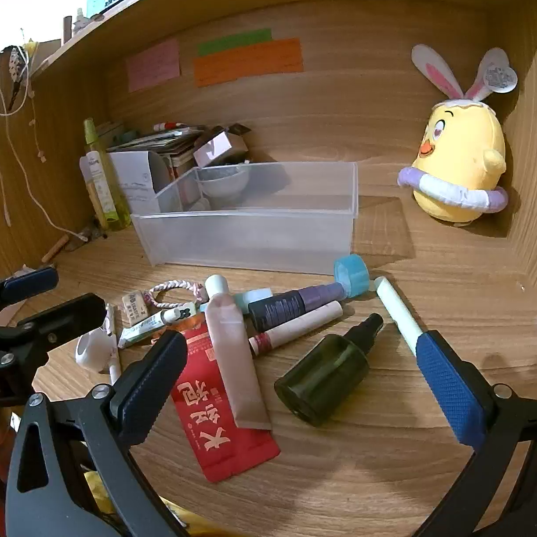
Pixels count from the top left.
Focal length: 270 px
| width across the blue tape roll @ (x=352, y=276) | 32 millimeters |
| farther one between the purple bottle @ (x=297, y=304) and the yellow plush chick @ (x=460, y=168) | the yellow plush chick |
| nearer to lens (the blue tape roll @ (x=352, y=276) / the dark green spray bottle @ (x=328, y=375)) | the dark green spray bottle |
